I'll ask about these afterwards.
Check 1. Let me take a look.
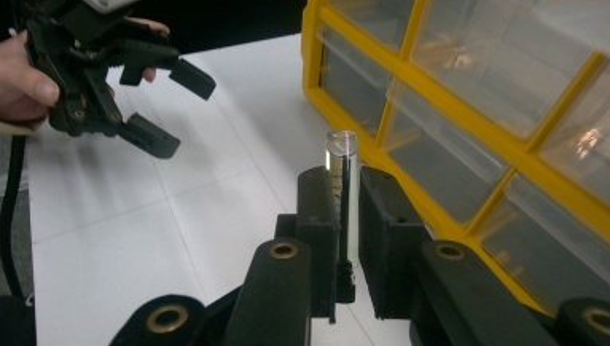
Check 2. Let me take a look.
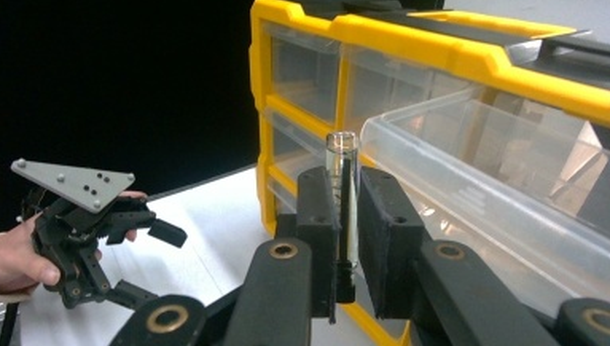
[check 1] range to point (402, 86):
29.1 centimeters
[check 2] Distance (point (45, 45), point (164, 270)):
74.6 centimeters
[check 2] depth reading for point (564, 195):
17.6 centimeters
